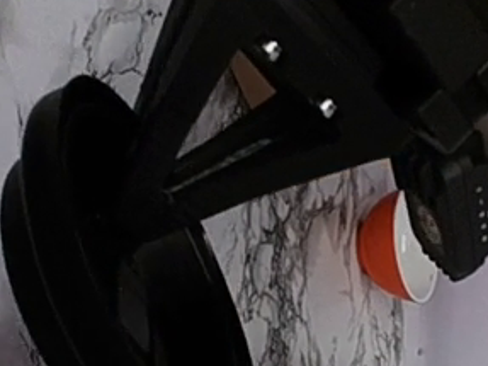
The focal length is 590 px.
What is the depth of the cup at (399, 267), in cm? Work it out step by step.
True size ≈ 9.8 cm
Edge pixels: (373, 209), (415, 302)
Size in pixels = √((415 − 373)² + (302 − 209)²) = 102 px
Distance = focal length × true size / size in pixels = 590 × 9.8 / 102 = 56.7 cm
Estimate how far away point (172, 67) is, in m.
0.138
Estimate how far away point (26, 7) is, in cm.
29.2
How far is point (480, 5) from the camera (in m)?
0.115
